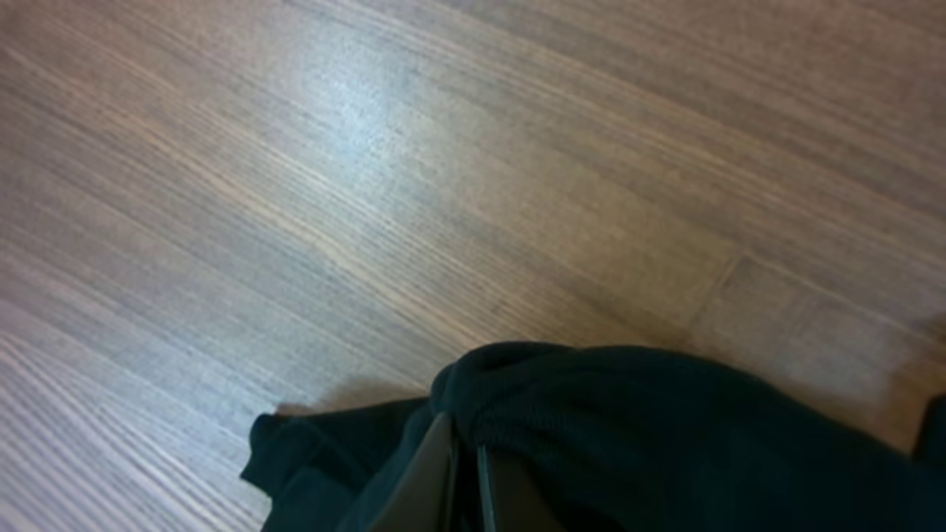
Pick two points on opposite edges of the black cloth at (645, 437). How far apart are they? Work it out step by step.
True span: about 26.6 cm
Edges: (250, 436), (871, 438)
Span in the image = sqrt((871 - 250)^2 + (438 - 436)^2) = 621 px
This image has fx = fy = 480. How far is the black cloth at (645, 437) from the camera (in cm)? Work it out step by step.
Distance = focal length * true span / span in the image = 480 * 26.6 / 621 = 20.6 cm
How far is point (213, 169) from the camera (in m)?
0.230
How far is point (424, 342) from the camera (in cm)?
21.7
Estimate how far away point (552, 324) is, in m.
0.210
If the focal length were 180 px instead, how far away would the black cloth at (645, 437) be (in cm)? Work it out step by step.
Distance = focal length * true span / span in the image = 180 * 26.6 / 621 = 7.7 cm
